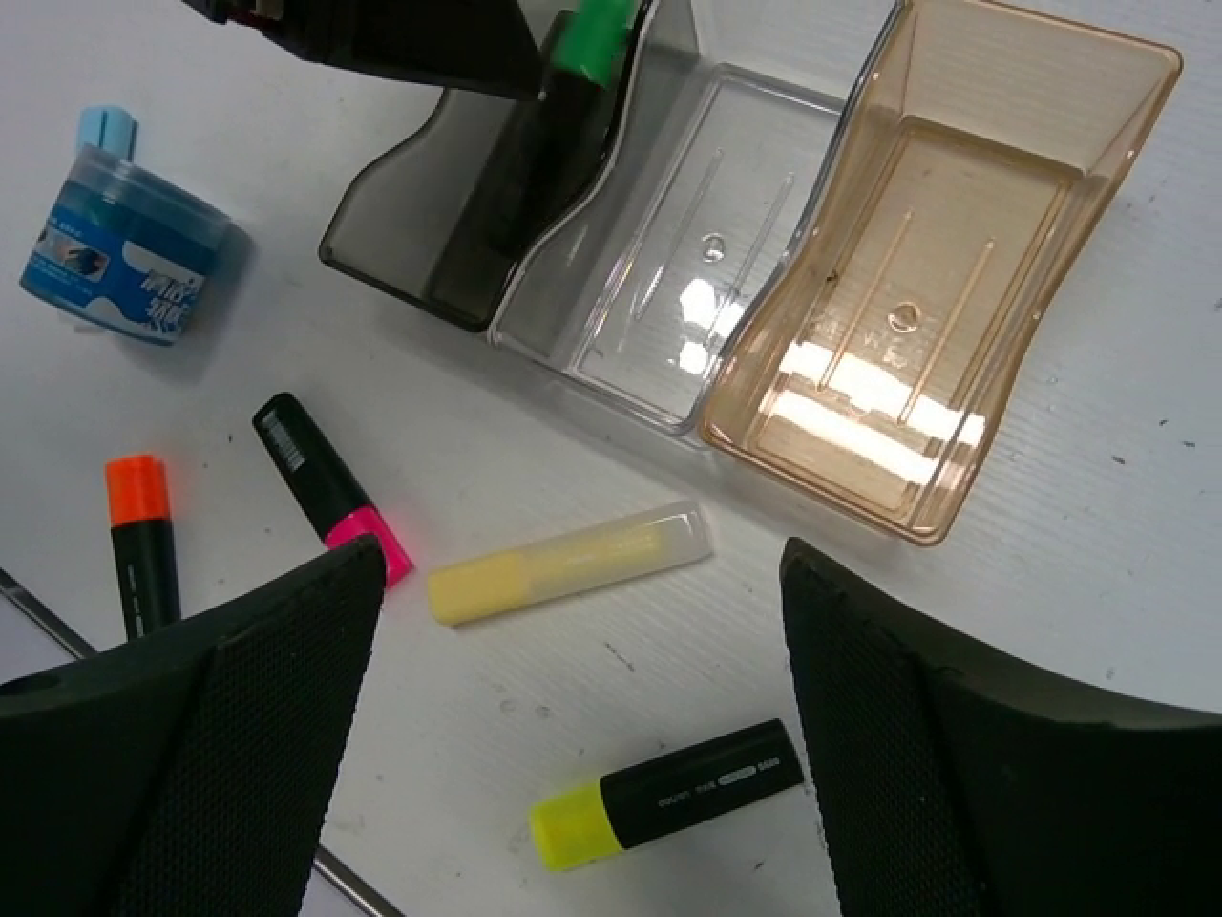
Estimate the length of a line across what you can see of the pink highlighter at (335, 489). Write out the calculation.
Physical size ≈ 2.6 cm
Edges: (304, 511), (353, 478)
Apparent size = sqrt((353 - 304)^2 + (511 - 478)^2) = 59 px
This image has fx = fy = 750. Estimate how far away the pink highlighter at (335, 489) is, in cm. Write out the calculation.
Depth = focal length * physical size / apparent size = 750 * 2.6 / 59 = 33.1 cm
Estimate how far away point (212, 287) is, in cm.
37.7
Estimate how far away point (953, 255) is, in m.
0.282
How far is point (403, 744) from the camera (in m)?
0.321
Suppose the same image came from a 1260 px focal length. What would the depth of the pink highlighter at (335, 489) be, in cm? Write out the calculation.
Depth = focal length * physical size / apparent size = 1260 * 2.6 / 59 = 55.5 cm
